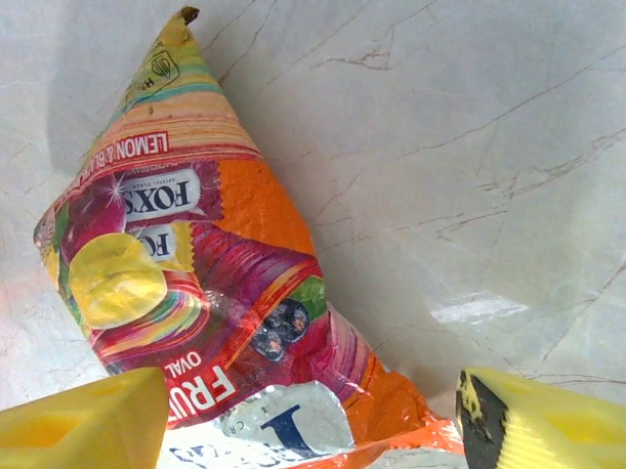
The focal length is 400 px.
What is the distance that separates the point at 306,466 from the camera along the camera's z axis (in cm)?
12.1

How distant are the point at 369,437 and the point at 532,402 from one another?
0.049m

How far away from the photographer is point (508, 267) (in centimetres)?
10.8

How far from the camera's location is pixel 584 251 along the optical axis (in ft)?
0.324

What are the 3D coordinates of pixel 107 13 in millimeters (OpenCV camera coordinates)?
(-72, -77, 137)

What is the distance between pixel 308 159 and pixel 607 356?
9.7 centimetres

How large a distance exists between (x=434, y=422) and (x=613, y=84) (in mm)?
91

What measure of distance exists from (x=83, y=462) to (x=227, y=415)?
0.057m

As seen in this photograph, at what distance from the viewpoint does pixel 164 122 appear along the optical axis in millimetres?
106

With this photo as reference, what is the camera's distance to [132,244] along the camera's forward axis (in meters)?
0.110

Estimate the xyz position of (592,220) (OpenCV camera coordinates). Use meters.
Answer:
(0.066, -0.003, 0.095)

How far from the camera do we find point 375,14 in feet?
0.332

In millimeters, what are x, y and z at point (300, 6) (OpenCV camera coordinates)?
(-3, -62, 109)

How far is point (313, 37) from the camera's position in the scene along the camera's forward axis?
0.110 m

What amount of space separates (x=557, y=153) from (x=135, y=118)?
0.349 ft

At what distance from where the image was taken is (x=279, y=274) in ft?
0.339

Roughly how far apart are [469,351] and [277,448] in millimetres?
63

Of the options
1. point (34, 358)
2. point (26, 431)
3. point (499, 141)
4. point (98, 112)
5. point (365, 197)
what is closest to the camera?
point (26, 431)

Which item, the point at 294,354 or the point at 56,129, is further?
the point at 56,129

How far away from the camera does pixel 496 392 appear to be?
2.99 inches

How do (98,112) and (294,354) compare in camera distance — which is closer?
(294,354)

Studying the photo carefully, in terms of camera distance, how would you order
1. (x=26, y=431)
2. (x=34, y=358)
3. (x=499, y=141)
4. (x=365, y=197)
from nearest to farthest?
(x=26, y=431) < (x=499, y=141) < (x=365, y=197) < (x=34, y=358)

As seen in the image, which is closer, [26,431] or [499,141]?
[26,431]
